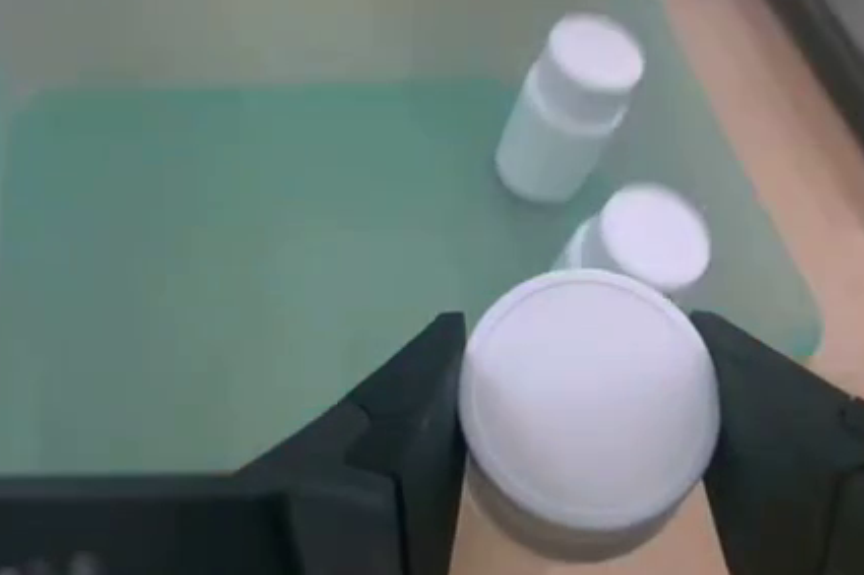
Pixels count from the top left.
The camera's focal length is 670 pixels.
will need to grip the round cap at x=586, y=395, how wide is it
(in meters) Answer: 0.033 meters
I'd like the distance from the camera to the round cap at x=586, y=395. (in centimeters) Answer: 8.7 centimeters
